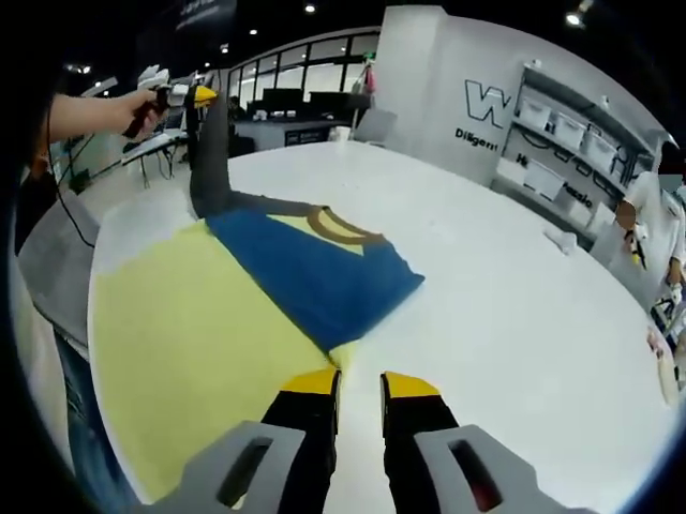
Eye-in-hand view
### The broad white table at (515, 311) is how far from the camera?
10.6 inches

### Calculate the distance from the spot at (422, 383) to the broad white table at (515, 311).
10.7 inches

### How far away from the viewer does the spot at (422, 383) sit?
3.5 inches

### how far past the spot at (431, 265) is the spot at (248, 163), depth-wise
11.5 inches

### Is the spot at (446, 86) in front of the spot at (464, 291), as seen from the camera?
No

